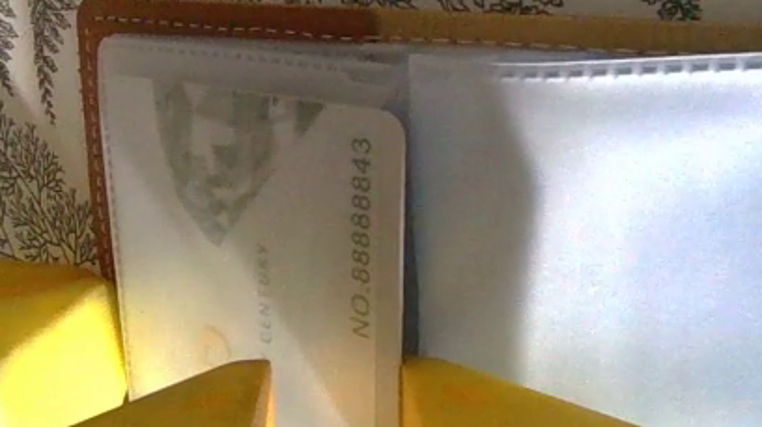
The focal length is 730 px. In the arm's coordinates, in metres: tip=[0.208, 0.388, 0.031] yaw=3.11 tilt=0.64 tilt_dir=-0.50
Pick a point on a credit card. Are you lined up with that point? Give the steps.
Credit card: at (303, 234)
Where the gripper would land if lowered straight down: (346, 385)
Gap right in the picture ≈ -0.007 m
Gap up in the picture ≈ 0.020 m
Picture right, in the arm's axes = (cos(yaw), sin(yaw)) = (cos(3.11), sin(3.11)) = (-1.000, 0.032)
Picture up, in the arm's axes = (-sin(yaw), cos(yaw)) = (-0.032, -1.000)
Move = gap right · picture right + gap up · picture up = -0.007 · (-1.000, 0.032) + 0.020 · (-0.032, -1.000) = (0.006, -0.020) m
Target = tip + move = (0.208, 0.388) + (0.006, -0.020) = (0.214, 0.368) m
Distance to move = √(0.006² + (-0.020)²) = 0.021 m
Lined up (within 0.02 m)? 0.021 ≥ 0.02, so no
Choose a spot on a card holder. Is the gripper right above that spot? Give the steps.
Card holder: at (228, 19)
Where the gripper would land if lowered straight down: (346, 385)
Gap right in the picture ≈ -0.028 m
Gap up in the picture ≈ 0.048 m
Picture right, in the arm's axes = (cos(yaw), sin(yaw)) = (cos(3.11), sin(3.11)) = (-1.000, 0.032)
Picture up, in the arm's axes = (-sin(yaw), cos(yaw)) = (-0.032, -1.000)
Move = gap right · picture right + gap up · picture up = -0.028 · (-1.000, 0.032) + 0.048 · (-0.032, -1.000) = (0.026, -0.049) m
Target = tip + move = (0.208, 0.388) + (0.026, -0.049) = (0.234, 0.339) m
Distance to move = √(0.026² + (-0.049)²) = 0.055 m
Lined up (within 0.02 m)? 0.055 ≥ 0.02, so no
